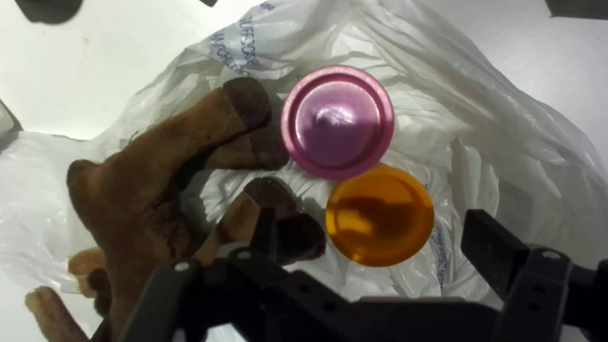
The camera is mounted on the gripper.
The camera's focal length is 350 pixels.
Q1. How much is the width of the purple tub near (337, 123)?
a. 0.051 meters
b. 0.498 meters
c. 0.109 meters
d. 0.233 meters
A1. a

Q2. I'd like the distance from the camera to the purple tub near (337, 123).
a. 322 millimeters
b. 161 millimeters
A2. b

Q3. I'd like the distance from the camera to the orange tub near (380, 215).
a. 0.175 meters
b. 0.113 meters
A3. a

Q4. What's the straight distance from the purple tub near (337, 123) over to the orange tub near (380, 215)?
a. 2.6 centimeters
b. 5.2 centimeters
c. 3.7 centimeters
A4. b

